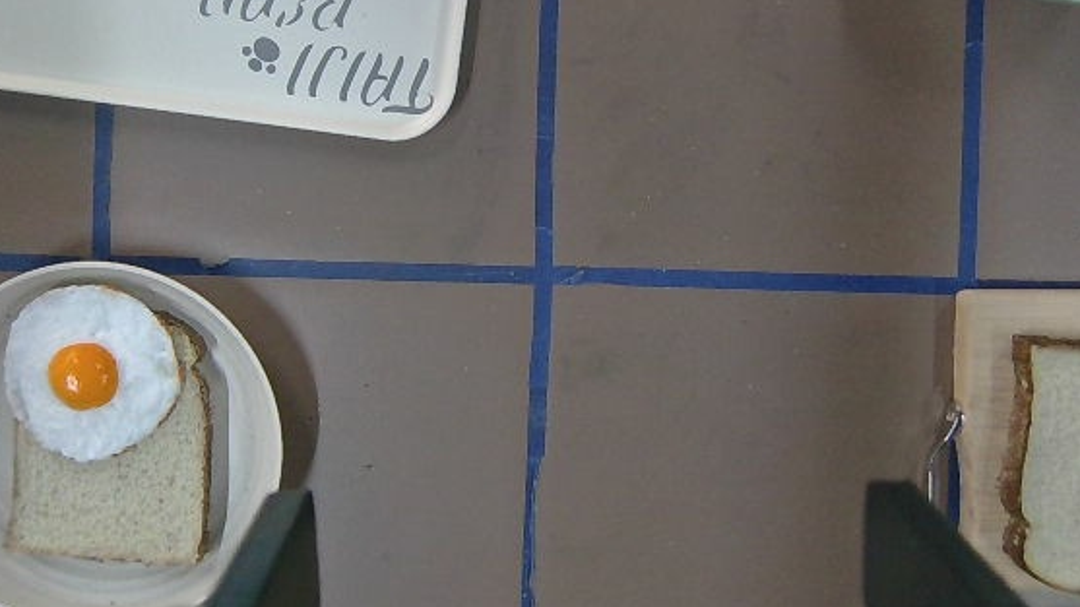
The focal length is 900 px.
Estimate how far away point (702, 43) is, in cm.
49.9
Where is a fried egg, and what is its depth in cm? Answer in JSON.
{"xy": [94, 383], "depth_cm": 46.9}
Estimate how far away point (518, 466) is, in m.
0.50
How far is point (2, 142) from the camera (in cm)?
49.7
